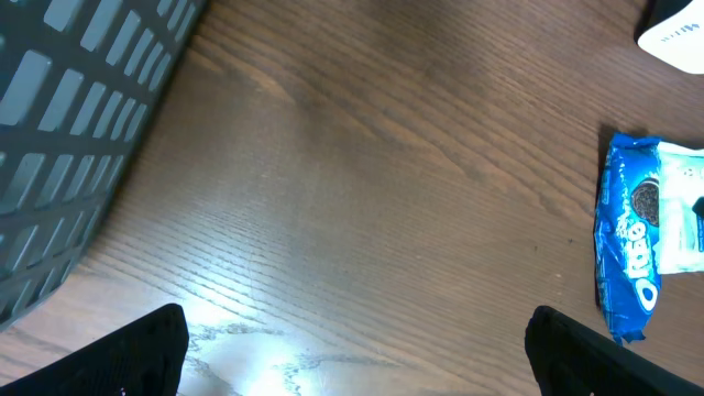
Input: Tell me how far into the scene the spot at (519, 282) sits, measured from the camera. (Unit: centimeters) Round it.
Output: roughly 34 cm
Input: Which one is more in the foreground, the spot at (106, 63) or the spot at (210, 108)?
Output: the spot at (106, 63)
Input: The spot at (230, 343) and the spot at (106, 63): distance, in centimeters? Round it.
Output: roughly 22 cm
